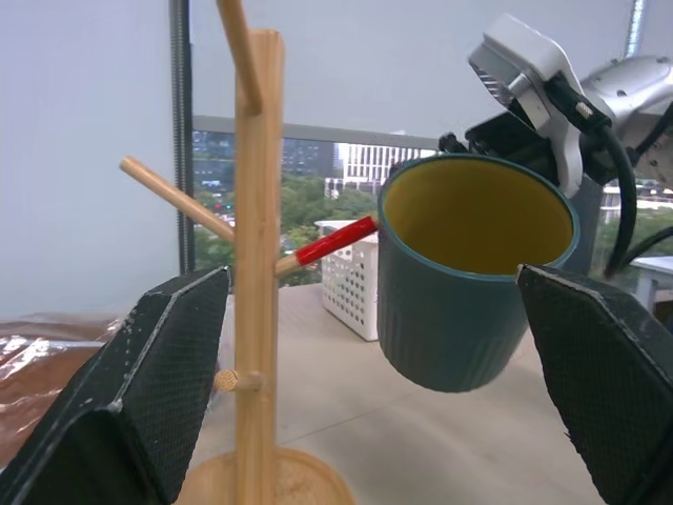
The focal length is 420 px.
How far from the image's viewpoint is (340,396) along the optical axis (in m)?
0.404

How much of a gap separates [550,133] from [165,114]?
0.655 m

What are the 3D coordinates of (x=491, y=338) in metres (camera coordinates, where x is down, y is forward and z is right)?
(0.036, 0.181, 0.068)

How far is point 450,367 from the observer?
0.652 feet

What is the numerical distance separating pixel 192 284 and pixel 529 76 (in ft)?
0.604

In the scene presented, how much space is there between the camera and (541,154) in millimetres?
223

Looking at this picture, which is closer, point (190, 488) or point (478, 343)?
point (478, 343)

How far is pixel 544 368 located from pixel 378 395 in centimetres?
34.0

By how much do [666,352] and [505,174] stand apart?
14.6cm

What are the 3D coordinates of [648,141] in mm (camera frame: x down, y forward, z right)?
(-74, 264, 202)

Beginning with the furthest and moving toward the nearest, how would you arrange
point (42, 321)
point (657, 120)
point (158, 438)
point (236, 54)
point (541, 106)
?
point (42, 321), point (657, 120), point (541, 106), point (236, 54), point (158, 438)

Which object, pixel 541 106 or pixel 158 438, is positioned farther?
pixel 541 106

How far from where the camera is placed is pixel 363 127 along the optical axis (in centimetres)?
87.3

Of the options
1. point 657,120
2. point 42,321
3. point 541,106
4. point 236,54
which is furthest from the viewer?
point 42,321

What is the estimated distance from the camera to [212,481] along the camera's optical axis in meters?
0.269

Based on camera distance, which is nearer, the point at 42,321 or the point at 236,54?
the point at 236,54

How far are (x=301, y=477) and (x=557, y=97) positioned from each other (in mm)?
273

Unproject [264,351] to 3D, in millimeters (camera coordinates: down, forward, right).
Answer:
(52, 222, -39)

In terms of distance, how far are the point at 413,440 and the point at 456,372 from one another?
0.170 m

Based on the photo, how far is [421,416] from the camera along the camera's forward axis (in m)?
0.375

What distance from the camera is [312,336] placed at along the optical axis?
54.1 centimetres

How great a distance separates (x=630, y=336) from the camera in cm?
6.4

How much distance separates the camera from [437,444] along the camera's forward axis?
338 mm
